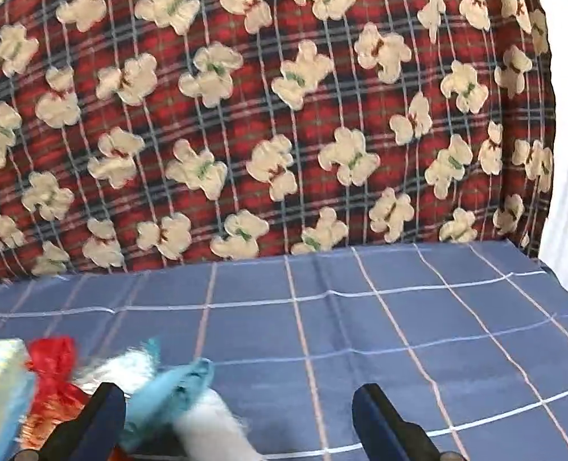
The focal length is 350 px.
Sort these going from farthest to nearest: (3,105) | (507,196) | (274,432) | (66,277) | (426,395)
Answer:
(507,196)
(66,277)
(3,105)
(426,395)
(274,432)

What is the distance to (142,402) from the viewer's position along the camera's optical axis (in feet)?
0.559

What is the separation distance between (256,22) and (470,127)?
0.299 m

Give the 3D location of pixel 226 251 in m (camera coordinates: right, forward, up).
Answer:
(-0.074, 0.449, -0.027)

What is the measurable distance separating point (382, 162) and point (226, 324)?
0.270 m

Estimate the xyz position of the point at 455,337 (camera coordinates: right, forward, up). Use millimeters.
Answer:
(155, 273, -86)

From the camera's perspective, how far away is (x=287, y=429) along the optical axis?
0.635ft

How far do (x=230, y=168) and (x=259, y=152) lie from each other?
3.9 centimetres

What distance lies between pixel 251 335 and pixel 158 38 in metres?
0.333

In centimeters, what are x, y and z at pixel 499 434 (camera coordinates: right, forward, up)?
(15.0, 17.1, -12.4)

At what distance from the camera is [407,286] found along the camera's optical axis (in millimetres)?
361

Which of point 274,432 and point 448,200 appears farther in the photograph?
point 448,200

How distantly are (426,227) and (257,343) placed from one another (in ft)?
0.988

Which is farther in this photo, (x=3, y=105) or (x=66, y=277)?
(x=66, y=277)

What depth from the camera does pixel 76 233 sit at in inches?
15.78

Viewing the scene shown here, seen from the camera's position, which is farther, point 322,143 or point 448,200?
point 448,200

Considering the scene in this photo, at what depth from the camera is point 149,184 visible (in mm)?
397

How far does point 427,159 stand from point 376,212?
100 millimetres

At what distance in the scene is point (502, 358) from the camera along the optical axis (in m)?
0.240

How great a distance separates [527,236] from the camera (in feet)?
1.471

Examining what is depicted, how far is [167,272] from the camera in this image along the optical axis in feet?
1.356

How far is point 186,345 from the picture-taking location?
0.281 meters

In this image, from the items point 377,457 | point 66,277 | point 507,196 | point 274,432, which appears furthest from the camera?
point 507,196
